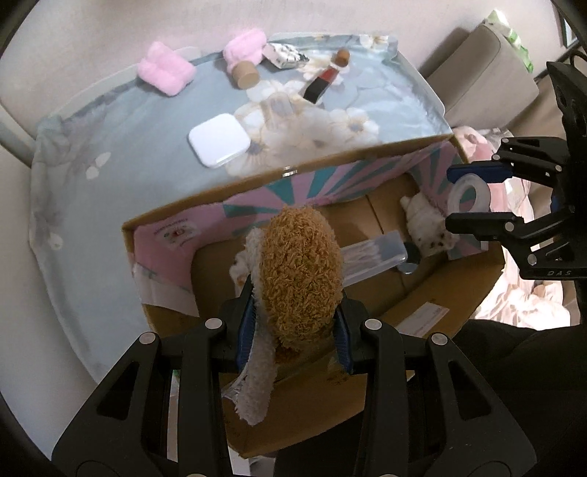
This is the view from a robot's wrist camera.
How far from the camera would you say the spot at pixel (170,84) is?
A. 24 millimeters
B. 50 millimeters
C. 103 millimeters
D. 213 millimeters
D
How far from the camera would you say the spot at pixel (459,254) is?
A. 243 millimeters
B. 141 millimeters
A
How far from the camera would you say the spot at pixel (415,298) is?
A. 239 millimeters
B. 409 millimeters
A
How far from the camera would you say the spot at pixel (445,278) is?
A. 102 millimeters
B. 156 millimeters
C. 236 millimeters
C
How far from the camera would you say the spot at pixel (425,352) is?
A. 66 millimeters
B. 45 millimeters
A
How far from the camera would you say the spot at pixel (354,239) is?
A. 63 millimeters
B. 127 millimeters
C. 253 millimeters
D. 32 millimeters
C
